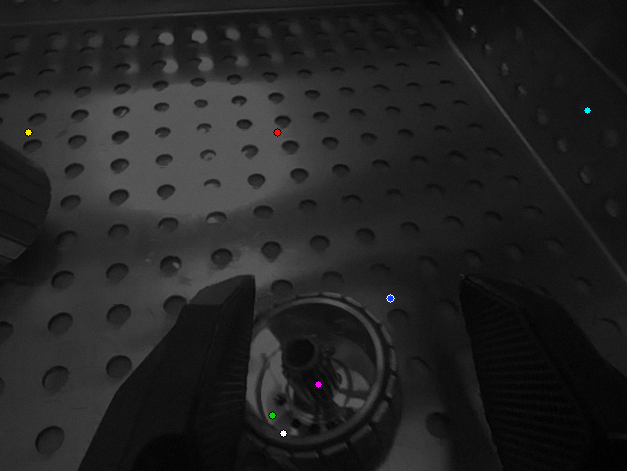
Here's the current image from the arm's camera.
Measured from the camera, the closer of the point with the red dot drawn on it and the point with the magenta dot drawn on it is the point with the magenta dot drawn on it.
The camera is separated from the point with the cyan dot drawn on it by 154 millimeters.
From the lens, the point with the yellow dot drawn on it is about 170 millimeters away.
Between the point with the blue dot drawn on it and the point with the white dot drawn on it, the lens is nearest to the point with the white dot drawn on it.
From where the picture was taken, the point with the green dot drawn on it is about 94 millimeters away.
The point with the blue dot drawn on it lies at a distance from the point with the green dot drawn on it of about 53 millimeters.
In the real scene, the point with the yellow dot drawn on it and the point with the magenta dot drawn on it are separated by 148 millimeters, point to point.
